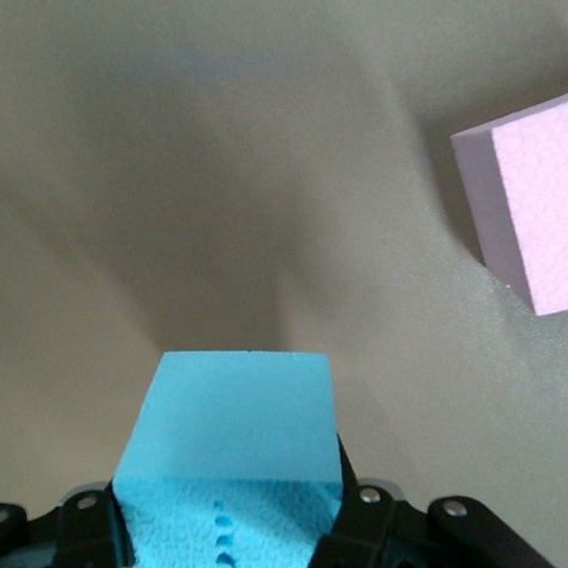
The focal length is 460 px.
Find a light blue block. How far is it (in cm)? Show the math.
Location: (227, 479)
Edge pixels: (121, 459), (339, 459)
Size in pixels = 339 - 121 = 218 px
Physical size ≈ 5.6 cm
Distance from the camera = focal length * physical size / size in pixels = 460 * 5.6 / 218 = 11.8 cm
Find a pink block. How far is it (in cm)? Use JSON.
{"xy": [554, 172], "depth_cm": 13.0}
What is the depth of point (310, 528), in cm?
11.4
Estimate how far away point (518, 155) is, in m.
0.130
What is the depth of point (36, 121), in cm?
22.1
